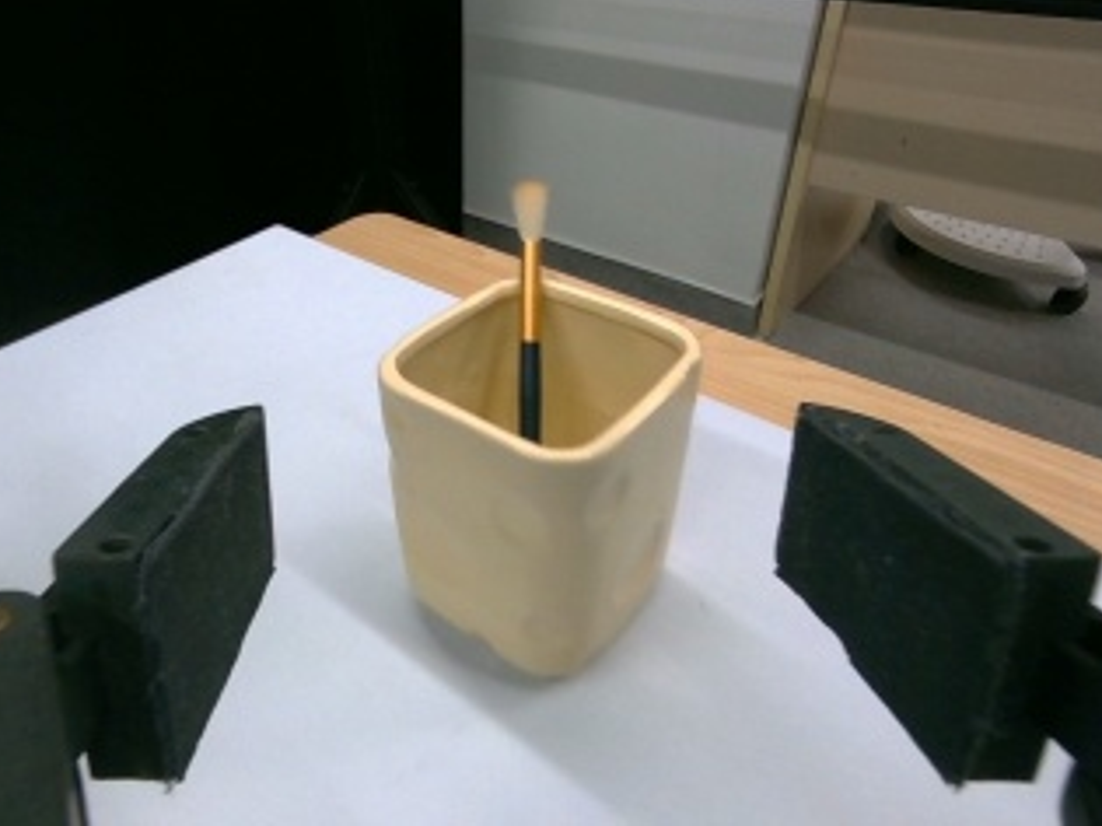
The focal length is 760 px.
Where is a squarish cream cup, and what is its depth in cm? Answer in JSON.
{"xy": [537, 512], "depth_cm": 20.9}
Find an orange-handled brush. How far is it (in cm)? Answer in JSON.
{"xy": [530, 309], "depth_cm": 26.3}
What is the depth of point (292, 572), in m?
0.311
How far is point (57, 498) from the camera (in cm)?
35.1
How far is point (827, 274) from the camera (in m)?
1.643
